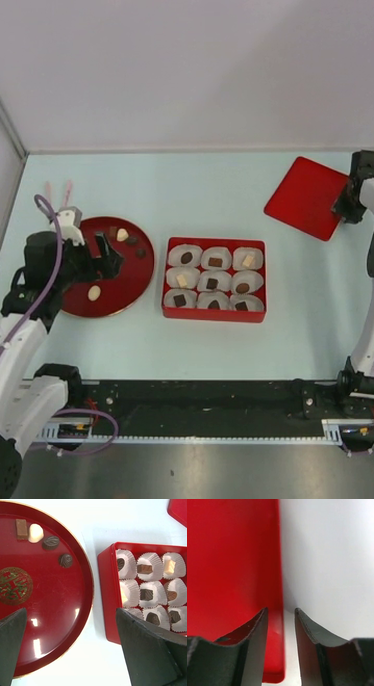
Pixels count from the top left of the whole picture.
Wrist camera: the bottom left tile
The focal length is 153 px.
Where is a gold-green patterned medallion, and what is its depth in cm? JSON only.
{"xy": [11, 585], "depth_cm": 27.3}
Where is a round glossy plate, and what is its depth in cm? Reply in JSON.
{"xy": [63, 600], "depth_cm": 30.0}
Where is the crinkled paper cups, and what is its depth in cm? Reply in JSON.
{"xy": [152, 563], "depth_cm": 37.5}
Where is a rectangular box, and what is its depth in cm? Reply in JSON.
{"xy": [107, 596], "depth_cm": 31.2}
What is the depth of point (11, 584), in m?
0.273
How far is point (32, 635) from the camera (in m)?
0.274
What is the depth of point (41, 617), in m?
0.283
